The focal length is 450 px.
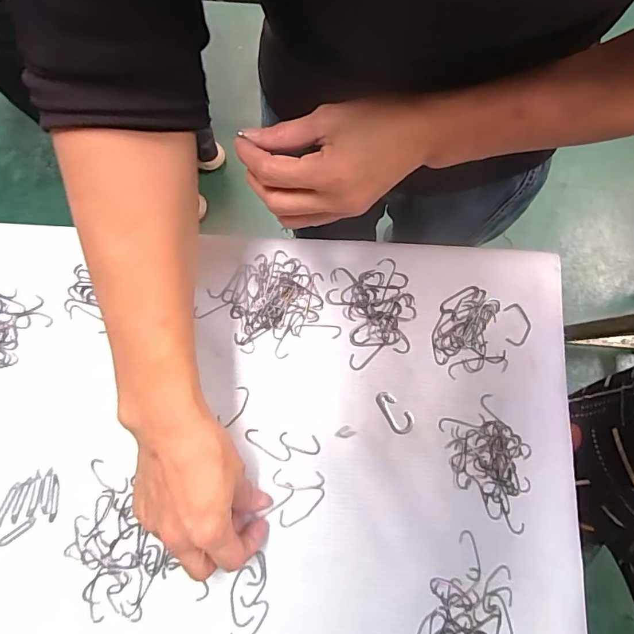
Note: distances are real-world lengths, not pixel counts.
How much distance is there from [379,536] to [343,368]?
129 mm

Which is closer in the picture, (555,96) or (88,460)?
(555,96)

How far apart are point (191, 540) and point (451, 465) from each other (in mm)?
197

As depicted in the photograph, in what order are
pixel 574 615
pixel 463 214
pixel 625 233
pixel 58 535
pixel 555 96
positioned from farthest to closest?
pixel 625 233 > pixel 463 214 > pixel 58 535 > pixel 574 615 > pixel 555 96

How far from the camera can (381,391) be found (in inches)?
15.46

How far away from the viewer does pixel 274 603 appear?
38.3 centimetres

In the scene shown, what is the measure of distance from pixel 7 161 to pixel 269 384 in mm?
1385

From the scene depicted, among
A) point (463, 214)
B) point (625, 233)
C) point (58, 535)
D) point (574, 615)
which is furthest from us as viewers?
point (625, 233)

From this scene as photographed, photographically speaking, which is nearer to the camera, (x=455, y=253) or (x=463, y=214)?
(x=455, y=253)

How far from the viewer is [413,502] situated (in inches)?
14.96

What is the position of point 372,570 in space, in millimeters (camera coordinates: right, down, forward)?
(47, 187, 378)

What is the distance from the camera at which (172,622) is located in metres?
0.390

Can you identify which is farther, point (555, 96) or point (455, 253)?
point (455, 253)

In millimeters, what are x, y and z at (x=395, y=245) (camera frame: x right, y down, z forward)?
(75, -70, 408)

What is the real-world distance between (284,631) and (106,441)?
0.651ft

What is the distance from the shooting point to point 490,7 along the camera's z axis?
247 mm

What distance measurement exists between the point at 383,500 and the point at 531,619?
0.136 meters

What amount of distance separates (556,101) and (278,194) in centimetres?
17.5

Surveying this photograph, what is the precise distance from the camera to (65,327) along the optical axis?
42.9cm

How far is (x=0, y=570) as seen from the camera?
16.01 inches

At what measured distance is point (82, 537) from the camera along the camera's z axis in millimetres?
403

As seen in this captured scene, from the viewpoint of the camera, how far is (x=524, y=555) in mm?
367

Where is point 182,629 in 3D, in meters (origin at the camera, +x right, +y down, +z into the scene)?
(-0.093, 0.222, 0.389)
